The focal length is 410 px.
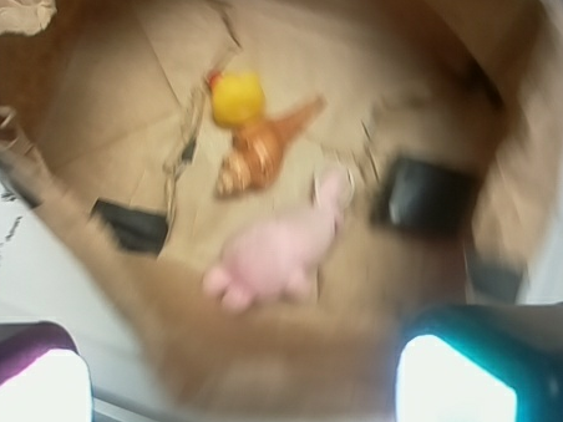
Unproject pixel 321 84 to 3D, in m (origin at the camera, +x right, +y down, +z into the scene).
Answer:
(0.027, -0.082, 0.267)

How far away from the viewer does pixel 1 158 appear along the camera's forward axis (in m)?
0.117

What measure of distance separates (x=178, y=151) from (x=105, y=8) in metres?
0.106

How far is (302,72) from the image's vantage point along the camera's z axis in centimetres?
26.6

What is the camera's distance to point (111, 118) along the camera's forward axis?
248mm

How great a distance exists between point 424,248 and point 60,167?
0.229 metres

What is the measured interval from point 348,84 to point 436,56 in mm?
61

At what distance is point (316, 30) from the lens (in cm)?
26.7

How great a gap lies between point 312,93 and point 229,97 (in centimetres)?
5.6

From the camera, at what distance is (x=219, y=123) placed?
0.253 metres

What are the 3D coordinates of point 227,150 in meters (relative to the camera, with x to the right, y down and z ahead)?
(-0.033, -0.038, 0.253)

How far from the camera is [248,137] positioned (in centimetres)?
24.2

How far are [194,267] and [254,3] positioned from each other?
0.173 meters

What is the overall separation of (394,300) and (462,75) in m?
0.151

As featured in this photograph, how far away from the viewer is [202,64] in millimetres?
256

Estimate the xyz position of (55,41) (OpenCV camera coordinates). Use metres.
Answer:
(-0.140, -0.107, 0.235)

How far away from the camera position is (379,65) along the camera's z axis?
0.272 meters

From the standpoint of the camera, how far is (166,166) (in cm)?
25.1
